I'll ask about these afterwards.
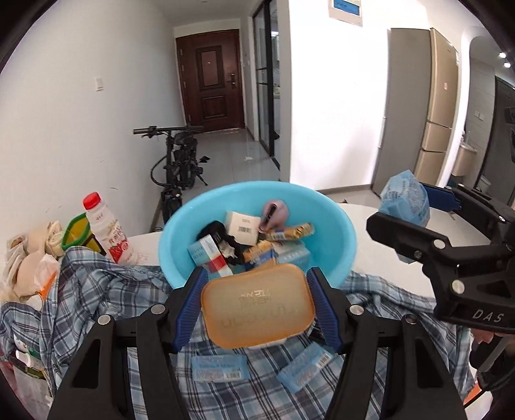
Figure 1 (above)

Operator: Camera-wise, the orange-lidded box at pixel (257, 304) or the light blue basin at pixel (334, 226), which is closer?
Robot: the orange-lidded box
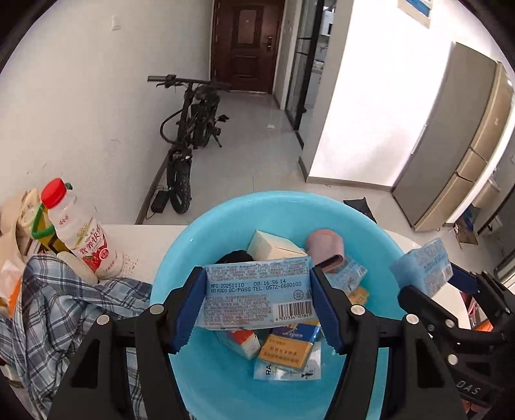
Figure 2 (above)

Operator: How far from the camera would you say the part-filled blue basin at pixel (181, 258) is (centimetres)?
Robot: 18.6 cm
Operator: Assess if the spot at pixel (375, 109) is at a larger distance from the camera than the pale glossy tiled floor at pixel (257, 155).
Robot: no
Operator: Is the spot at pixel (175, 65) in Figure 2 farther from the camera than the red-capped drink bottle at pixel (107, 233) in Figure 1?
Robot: yes
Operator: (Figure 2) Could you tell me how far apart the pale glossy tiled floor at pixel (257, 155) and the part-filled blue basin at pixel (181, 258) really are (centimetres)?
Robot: 175.0 cm
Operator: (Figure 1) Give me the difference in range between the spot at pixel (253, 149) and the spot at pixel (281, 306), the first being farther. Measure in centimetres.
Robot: 279.9 cm
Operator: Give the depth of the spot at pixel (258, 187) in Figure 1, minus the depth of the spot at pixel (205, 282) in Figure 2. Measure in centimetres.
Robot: 30.6 cm
